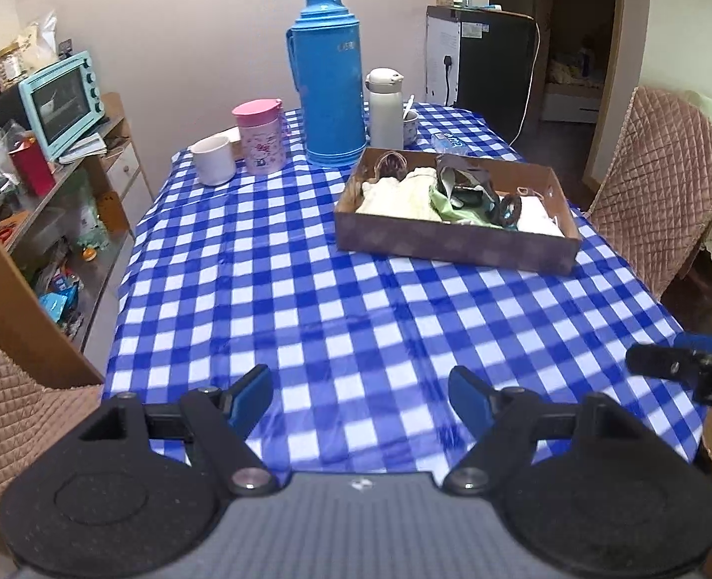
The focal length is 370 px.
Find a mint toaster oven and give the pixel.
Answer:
(63, 102)

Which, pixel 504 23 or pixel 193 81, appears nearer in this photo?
pixel 504 23

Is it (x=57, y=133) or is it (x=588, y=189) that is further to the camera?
(x=588, y=189)

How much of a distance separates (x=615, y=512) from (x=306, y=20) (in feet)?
2.348

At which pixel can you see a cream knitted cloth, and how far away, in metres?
(400,199), 0.542 metres

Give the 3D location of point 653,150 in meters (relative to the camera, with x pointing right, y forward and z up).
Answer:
(0.870, 0.769, 0.400)

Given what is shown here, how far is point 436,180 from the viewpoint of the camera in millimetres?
531

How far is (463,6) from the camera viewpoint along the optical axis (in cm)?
95.8

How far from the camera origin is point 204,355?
41.2 cm

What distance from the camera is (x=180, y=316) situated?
1.511ft

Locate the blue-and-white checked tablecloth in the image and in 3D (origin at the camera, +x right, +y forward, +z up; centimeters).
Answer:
(322, 314), at (-4.1, 45.1, -3.0)

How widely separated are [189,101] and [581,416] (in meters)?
1.531

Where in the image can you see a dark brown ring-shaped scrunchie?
[510, 209]

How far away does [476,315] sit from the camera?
1.427 feet

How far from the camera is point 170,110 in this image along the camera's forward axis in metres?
1.207

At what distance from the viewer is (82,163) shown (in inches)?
37.50

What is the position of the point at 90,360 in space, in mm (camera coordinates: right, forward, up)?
(-743, 835, -204)

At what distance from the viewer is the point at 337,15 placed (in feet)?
1.722

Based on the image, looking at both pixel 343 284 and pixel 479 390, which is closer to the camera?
pixel 479 390

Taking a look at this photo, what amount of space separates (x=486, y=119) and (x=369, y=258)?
92.6cm

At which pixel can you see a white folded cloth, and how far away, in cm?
[536,217], 51.2 cm

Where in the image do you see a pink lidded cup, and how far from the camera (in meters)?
(261, 137), 0.659 meters

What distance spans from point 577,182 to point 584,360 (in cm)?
224.0
